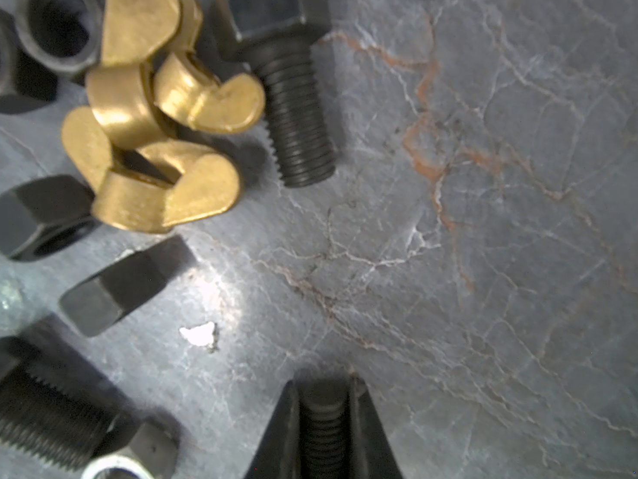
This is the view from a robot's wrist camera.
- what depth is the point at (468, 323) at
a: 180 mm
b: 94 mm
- b
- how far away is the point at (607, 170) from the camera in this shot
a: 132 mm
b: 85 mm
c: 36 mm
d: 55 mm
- b
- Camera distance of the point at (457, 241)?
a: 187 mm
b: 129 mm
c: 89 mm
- c
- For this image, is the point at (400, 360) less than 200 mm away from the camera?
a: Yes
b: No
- a
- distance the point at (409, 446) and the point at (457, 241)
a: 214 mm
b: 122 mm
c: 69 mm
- c
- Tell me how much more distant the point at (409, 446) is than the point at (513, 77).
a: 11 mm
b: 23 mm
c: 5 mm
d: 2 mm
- b
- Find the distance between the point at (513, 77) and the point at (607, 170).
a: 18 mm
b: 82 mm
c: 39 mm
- c
